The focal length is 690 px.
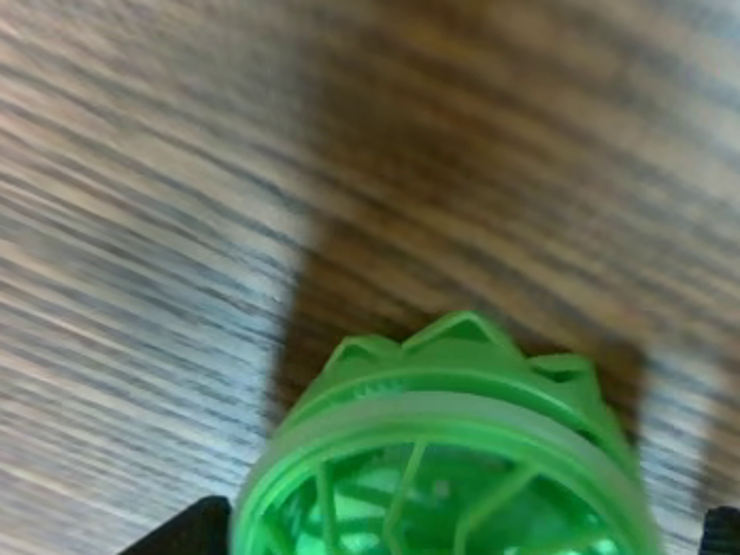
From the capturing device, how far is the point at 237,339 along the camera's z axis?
100mm

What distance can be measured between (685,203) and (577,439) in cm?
3.1

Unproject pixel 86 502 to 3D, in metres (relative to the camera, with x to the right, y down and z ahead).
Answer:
(-0.046, 0.037, 0.120)

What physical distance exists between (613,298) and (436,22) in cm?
4.0

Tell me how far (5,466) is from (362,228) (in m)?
0.075

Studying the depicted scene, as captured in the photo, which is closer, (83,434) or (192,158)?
(192,158)

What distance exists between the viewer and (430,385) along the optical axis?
0.083 m

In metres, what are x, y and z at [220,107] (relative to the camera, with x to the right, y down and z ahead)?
(-0.018, -0.020, 0.087)

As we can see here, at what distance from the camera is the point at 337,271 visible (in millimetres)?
92

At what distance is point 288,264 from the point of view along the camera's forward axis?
0.093 m

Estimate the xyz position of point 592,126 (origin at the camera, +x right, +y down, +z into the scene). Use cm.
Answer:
(2.6, -1.7, 7.7)

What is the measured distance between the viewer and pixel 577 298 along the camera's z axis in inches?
3.37

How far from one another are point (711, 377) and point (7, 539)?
119 millimetres

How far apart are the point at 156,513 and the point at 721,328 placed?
3.63 inches

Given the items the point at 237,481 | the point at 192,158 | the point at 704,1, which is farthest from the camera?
the point at 237,481

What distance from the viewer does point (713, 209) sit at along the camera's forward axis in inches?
3.03

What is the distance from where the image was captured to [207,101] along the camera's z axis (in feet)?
0.285

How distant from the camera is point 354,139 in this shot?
0.084 m

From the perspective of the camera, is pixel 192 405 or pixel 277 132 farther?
pixel 192 405

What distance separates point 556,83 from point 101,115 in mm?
56

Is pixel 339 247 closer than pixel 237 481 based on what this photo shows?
Yes

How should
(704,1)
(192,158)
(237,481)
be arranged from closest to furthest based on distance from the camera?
(704,1) < (192,158) < (237,481)

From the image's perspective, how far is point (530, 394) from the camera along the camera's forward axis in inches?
3.18
